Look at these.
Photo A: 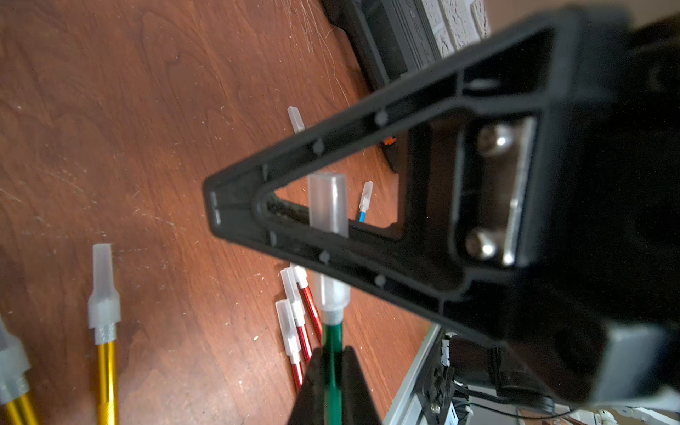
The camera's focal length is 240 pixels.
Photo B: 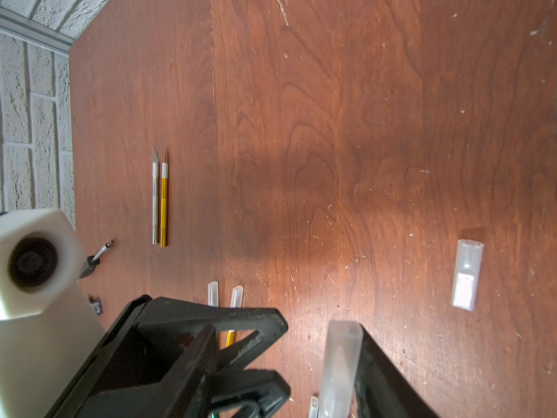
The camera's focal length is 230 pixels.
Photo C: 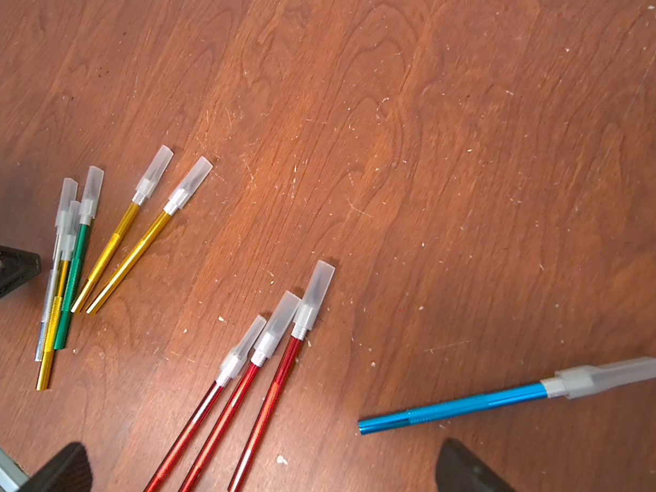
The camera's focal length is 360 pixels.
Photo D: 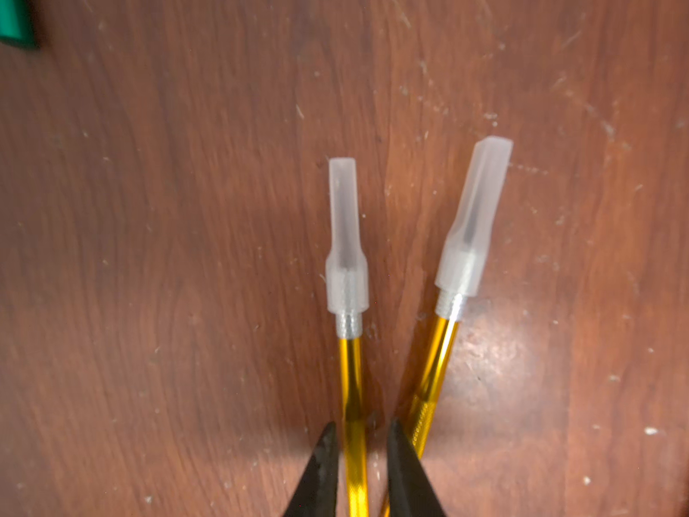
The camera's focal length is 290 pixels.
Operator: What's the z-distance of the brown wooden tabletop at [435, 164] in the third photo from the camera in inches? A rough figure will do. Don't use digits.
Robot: ten inches
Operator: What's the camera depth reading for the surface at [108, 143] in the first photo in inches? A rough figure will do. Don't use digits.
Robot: six inches
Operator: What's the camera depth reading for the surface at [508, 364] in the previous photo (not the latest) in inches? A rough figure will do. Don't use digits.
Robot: eight inches
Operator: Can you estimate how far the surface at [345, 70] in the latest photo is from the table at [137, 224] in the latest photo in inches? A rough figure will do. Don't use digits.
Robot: three inches
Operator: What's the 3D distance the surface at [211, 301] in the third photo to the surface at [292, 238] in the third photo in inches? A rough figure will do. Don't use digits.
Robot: three inches
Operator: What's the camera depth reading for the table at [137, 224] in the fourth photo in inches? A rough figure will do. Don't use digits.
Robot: four inches
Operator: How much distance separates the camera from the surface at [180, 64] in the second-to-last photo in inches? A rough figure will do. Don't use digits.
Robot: twelve inches
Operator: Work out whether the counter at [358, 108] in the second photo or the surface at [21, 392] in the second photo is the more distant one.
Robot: the counter at [358, 108] in the second photo
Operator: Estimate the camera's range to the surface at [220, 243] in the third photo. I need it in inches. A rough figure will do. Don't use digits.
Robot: ten inches
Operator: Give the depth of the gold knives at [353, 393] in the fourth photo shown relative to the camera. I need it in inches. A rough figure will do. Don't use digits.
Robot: four inches
